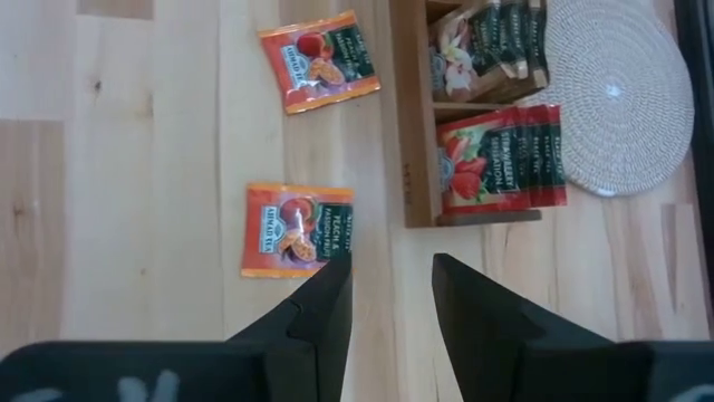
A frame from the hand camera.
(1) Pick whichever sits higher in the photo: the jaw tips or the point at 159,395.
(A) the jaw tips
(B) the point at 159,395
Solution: (A)
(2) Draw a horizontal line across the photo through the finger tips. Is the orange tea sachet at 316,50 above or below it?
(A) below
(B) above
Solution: (B)
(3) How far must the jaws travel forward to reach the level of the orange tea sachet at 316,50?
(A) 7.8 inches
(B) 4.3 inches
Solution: (A)
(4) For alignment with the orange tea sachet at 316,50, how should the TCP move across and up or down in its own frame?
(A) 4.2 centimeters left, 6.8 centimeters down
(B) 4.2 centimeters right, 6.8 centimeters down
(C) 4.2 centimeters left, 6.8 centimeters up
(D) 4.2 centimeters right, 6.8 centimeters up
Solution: (C)
